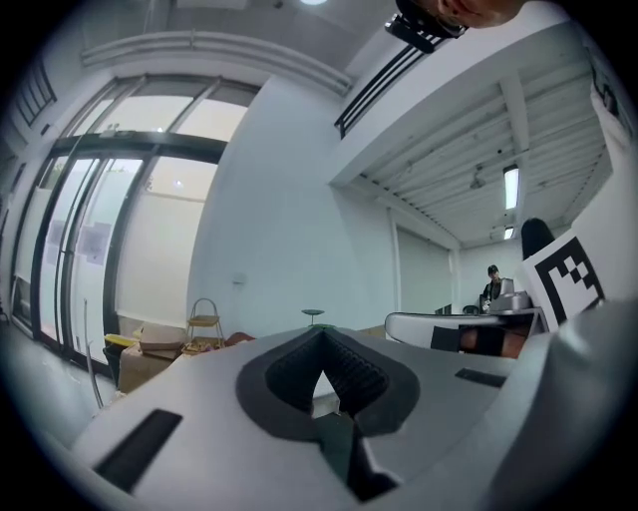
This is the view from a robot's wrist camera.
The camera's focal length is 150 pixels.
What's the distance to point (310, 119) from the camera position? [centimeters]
Point (310, 119) lies at roughly 180.2 cm from the camera.
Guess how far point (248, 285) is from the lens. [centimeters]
Point (248, 285) is at a depth of 110.3 cm.
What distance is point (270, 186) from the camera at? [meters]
From the viewpoint of this photo, point (270, 186) is 1.334 m away.
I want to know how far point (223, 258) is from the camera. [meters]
The z-distance from the camera to point (223, 258) is 1.042 m.
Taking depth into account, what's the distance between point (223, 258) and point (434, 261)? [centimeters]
In the real scene, point (223, 258) and point (434, 261) are separated by 436.5 cm, point to point.
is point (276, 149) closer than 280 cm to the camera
Yes.
